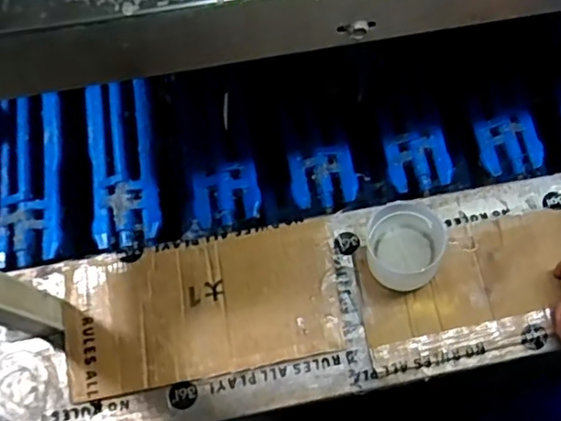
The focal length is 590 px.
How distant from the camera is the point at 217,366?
2.414 ft

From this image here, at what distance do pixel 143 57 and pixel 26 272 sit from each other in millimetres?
413

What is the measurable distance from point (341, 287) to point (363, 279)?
3.0 cm

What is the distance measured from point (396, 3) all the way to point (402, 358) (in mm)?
413

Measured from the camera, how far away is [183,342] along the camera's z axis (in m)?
0.755

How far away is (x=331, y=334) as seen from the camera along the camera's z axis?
28.56 inches

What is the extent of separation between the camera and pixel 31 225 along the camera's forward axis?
903 mm

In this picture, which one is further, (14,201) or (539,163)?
(14,201)

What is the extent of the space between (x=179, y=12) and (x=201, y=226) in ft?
1.337

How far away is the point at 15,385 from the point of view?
77.5 centimetres

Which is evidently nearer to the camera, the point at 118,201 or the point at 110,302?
the point at 110,302

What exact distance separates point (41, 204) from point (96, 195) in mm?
82

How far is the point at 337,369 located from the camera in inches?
28.05

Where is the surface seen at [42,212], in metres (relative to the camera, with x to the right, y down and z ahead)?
(-0.322, 0.006, 0.914)

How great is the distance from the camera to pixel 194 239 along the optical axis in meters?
0.800

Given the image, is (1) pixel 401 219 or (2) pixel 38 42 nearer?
(2) pixel 38 42

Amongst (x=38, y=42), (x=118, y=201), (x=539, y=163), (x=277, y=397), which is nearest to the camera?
(x=38, y=42)

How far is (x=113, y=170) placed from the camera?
2.982 feet

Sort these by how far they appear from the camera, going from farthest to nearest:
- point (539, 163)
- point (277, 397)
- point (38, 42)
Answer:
point (539, 163)
point (277, 397)
point (38, 42)

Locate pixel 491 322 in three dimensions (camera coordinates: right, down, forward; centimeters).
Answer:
(26.3, 14.0, 69.5)

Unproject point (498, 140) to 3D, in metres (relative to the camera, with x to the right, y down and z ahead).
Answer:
(0.315, -0.102, 0.817)

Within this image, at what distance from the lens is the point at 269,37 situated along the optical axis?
19.93 inches

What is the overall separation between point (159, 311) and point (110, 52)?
1.189 feet
